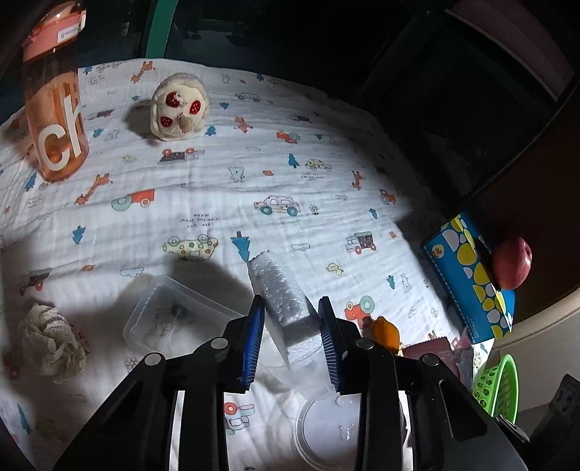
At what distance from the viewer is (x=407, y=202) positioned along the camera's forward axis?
39.8 centimetres

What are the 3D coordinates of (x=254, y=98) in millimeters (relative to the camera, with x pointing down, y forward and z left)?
(-303, 378, 71)

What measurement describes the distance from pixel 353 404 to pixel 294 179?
0.279 m

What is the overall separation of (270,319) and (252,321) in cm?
2.1

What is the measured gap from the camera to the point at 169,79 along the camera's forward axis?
182mm

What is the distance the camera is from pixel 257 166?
27.6cm

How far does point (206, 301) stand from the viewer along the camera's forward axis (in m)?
0.165

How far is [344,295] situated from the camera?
0.756 feet

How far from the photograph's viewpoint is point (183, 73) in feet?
0.645

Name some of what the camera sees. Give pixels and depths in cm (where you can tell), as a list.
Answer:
- orange water bottle (54, 108)
- white foam block (282, 300): 11.9 cm
- clear rectangular tub (174, 318)
- printed cloth (218, 203): 22.4 cm
- plush toy (179, 108): 19.6 cm
- orange peel (386, 331): 20.6 cm

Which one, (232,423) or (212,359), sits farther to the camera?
(232,423)

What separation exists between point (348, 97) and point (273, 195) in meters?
0.543

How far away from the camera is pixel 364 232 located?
29.4 cm

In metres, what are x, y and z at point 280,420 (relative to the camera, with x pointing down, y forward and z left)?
(0.144, 0.143, 0.007)

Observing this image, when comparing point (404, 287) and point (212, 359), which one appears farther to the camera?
point (404, 287)

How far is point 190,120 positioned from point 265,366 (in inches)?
10.62

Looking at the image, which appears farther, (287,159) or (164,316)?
(287,159)

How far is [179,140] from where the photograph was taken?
24.5 cm
